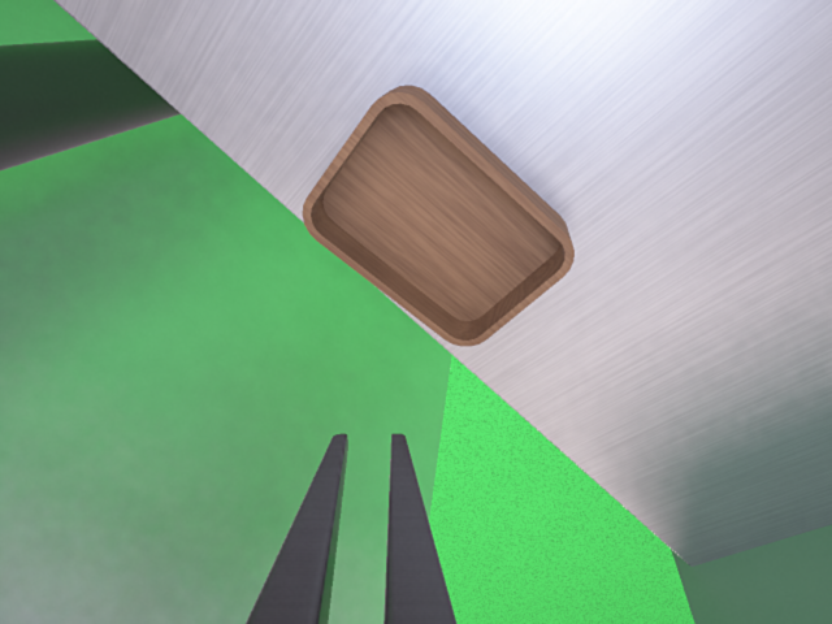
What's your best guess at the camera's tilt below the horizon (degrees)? 56°
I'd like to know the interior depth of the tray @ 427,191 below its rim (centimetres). 2.0 cm
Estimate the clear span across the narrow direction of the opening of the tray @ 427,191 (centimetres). 7.8 cm
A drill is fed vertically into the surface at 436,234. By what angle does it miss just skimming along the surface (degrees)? 90°
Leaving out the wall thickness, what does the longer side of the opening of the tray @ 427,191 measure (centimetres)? 11.1 cm
